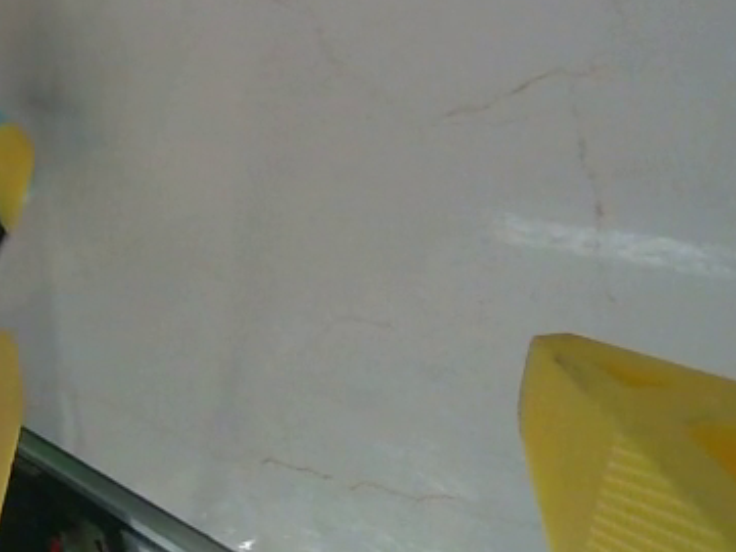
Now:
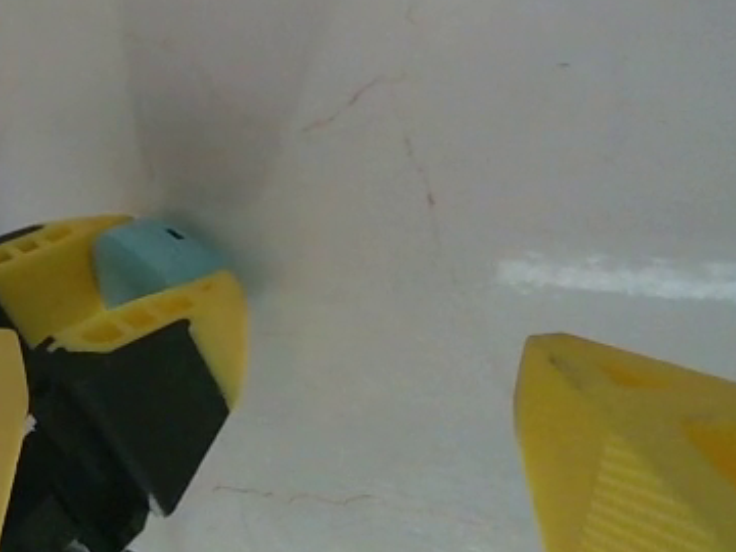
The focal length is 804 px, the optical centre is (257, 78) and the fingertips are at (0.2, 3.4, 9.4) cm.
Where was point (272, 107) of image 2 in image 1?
[409, 83]
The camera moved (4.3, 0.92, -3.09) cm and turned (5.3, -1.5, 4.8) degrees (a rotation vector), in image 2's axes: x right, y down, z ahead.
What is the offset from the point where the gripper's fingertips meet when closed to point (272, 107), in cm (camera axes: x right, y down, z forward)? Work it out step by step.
In image 1: (409, 83)
Lens distortion: small
With the camera's turn undone = (409, 83) rotated by (-5.3, 1.5, -4.8) degrees = (435, 144)
Disparity in x = 435 − 272 = 163 px
Pixels from centre = 435 − 257 = 178 px
Depth = (focal length × move right − pixels from centre × move ahead) / disparity = (804 × 4.3 − 178 × (-3.09)) / 163 = (3457.2 − (-550.02)) / 163 = 4007.22 / 163 = 24.6 cm
Right of the camera = (x − centre x) × depth / focal length = (272 − 257) × 24.6 / 804 = 0.5 cm
Down from the camera = (y − centre y) × depth / focal length = (107 − 78) × 24.6 / 804 = 0.9 cm
Offset = (right, down, depth) − fingertips = (0.5, 0.9, 24.6) − (0.2, 3.4, 9.4) = (0.3, -2.5, 15.2) cm
If I closed now, would that point be between the fingertips? no
